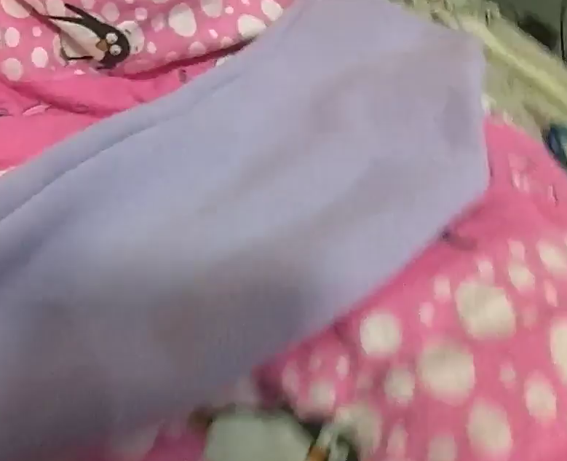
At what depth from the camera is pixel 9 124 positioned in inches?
8.99

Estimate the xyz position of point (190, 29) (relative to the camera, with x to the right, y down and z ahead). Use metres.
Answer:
(-0.056, -0.149, 0.300)

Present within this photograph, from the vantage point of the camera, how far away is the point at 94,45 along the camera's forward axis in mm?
270

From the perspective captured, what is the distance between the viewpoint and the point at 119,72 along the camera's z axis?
11.10 inches

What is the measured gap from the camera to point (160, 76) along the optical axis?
0.28 meters

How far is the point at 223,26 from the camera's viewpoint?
12.05 inches

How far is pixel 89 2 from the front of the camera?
0.832 ft

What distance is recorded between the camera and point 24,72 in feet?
0.83

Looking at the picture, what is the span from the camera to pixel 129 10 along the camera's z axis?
0.27 metres

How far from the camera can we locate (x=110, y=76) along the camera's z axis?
0.28 meters
